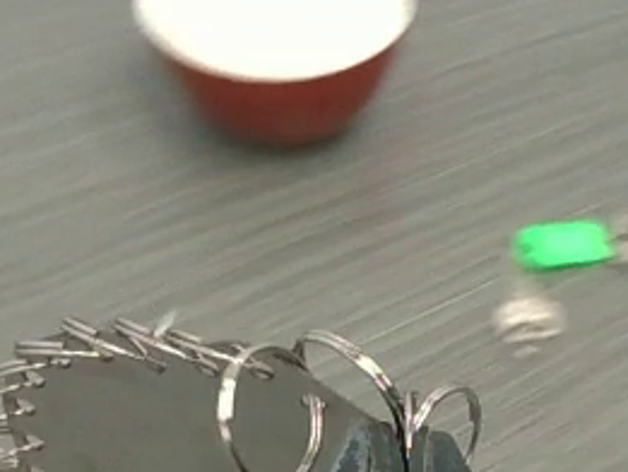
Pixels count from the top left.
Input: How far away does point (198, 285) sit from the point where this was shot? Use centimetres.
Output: The depth at point (198, 285) is 39.1 centimetres.
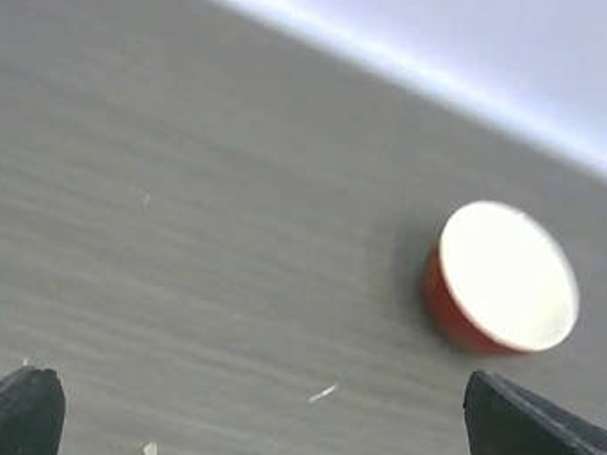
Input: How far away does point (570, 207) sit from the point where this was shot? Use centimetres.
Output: The depth at point (570, 207) is 68.0 centimetres.
